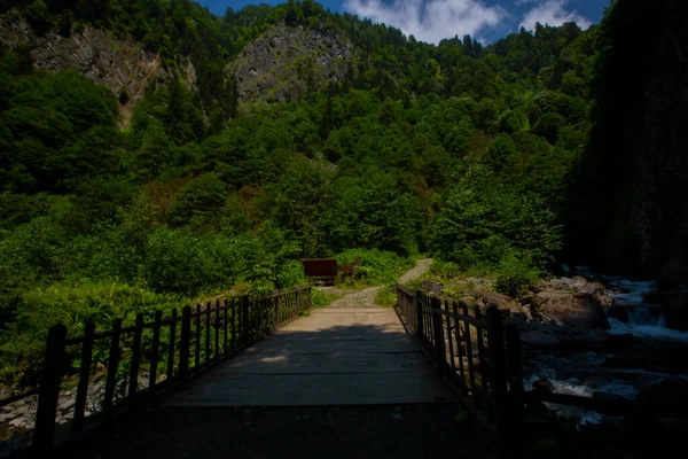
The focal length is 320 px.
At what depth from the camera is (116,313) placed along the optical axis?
7.67 m

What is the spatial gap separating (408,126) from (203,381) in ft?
251

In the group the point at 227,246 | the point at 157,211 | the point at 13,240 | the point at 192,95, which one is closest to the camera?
the point at 227,246

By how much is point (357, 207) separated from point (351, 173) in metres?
26.0

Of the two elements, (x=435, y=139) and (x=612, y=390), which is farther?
(x=435, y=139)

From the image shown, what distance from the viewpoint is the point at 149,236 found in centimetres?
1516

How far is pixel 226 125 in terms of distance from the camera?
70250mm

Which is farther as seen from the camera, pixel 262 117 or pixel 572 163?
pixel 262 117

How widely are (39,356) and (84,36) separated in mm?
77202

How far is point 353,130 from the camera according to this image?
72.3m

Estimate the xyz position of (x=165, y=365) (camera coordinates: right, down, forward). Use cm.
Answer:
(-401, 306, 716)

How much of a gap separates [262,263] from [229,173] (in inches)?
1410

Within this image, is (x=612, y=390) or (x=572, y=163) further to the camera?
(x=572, y=163)

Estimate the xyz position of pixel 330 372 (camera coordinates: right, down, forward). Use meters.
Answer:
(-0.19, 2.01, 4.48)

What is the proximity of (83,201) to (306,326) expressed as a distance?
34352 millimetres

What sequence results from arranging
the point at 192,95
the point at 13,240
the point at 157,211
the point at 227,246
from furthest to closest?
the point at 192,95, the point at 157,211, the point at 13,240, the point at 227,246

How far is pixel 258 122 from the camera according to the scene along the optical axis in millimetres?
69812

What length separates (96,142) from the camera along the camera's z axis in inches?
1843

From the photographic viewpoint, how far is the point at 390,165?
55.8 meters

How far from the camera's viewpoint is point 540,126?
62156mm

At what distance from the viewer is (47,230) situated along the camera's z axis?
63.9 ft

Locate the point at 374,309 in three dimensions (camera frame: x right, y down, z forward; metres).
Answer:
(1.17, 3.07, 12.25)

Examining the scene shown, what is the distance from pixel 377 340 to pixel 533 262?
16681 mm
